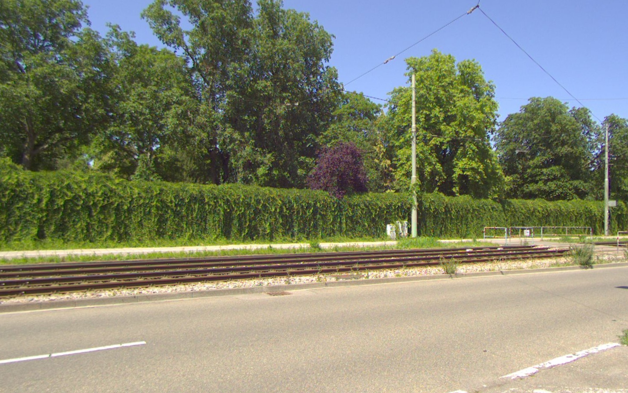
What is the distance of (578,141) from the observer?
44091 mm

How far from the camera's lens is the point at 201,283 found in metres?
8.98

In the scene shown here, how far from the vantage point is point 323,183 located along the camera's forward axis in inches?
1039

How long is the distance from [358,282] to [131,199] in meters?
13.4

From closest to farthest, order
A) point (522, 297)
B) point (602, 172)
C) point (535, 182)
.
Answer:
1. point (522, 297)
2. point (602, 172)
3. point (535, 182)

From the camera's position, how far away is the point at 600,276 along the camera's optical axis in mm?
10961

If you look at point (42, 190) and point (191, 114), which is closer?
point (42, 190)

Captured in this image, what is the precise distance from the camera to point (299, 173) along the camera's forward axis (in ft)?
94.7

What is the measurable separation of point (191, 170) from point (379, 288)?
5189 cm

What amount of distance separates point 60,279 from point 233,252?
6.90 meters

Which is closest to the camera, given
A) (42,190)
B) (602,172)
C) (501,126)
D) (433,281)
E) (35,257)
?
(433,281)

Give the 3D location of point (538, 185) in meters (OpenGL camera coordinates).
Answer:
(23.41, 1.08, -44.70)

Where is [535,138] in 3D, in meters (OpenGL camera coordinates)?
(25.08, 6.29, -48.63)

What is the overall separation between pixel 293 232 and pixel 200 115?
979 cm

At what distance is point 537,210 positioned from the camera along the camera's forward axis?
3653 cm

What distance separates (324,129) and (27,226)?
1809cm

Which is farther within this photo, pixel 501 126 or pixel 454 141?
pixel 501 126

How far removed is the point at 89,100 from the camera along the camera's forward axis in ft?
77.9

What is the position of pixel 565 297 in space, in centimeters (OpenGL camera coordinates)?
(474, -182, -800)

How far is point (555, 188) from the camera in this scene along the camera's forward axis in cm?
4550

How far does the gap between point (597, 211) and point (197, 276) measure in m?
44.3

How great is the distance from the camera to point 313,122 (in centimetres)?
3282

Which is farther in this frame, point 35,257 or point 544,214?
point 544,214
